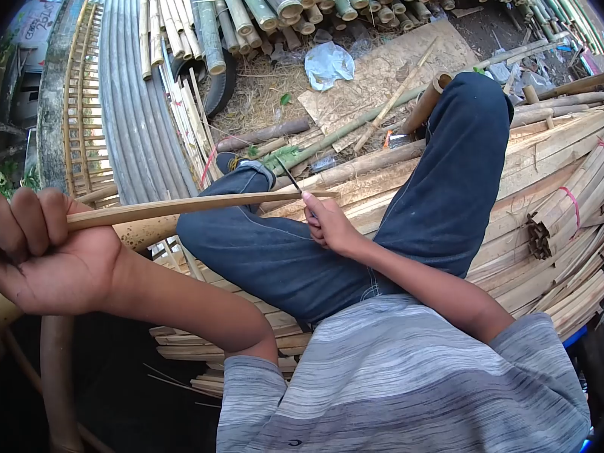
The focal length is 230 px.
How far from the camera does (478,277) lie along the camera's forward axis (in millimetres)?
504

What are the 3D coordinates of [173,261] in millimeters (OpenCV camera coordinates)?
(-444, 122, 711)

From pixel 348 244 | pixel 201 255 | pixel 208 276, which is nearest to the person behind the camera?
pixel 348 244

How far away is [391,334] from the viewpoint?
10.04 inches

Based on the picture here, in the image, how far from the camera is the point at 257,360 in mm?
267

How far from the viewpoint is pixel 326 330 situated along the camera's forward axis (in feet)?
1.151

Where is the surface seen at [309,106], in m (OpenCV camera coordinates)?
(0.042, -0.680, 1.193)

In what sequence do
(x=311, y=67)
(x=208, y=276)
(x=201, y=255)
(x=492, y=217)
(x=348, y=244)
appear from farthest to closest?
(x=311, y=67) > (x=208, y=276) > (x=492, y=217) > (x=201, y=255) > (x=348, y=244)

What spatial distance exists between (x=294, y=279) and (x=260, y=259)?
0.241ft

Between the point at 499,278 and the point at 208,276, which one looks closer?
the point at 499,278

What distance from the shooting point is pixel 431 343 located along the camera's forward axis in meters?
0.199

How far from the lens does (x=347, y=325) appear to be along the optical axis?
1.103 feet

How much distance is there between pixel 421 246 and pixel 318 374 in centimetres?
26.4

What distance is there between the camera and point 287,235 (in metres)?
0.449

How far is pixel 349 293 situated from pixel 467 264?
0.243 metres

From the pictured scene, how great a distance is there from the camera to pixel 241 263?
40.5cm

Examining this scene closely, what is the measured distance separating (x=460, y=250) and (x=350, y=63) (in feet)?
4.014

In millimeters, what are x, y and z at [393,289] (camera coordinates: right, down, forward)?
(159, 110, 372)

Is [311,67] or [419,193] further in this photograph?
[311,67]

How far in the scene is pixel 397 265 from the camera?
320mm

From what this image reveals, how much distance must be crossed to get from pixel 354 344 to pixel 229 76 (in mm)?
1451

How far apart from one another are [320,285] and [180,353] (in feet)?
3.244

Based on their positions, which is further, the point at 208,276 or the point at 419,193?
the point at 208,276
